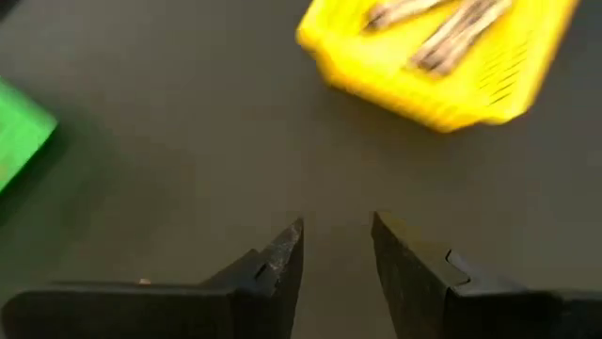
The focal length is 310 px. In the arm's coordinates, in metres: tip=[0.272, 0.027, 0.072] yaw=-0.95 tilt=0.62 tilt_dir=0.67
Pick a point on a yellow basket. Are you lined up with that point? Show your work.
Yellow basket: pixel (485, 93)
Where the gripper would land if lowered straight down: (325, 238)
Error right in the image ~ 0.090 m
Error up in the image ~ 0.076 m
Image right, in the arm's axes = (cos(yaw), sin(yaw)) = (cos(-0.95), sin(-0.95)) = (0.582, -0.813)
Image up, in the arm's axes = (-sin(yaw), cos(yaw)) = (0.813, 0.582)
Move = error right * image right + error up * image up = 0.090 * (0.582, -0.813) + 0.076 * (0.813, 0.582) = (0.114, -0.029) m
Goal = tip + move = (0.272, 0.027) + (0.114, -0.029) = (0.386, -0.002) m
Distance to move = sqrt(0.114**2 + (-0.029)**2) = 0.118 m
Lined up (within 0.02 m)? 0.118 >= 0.02, so no
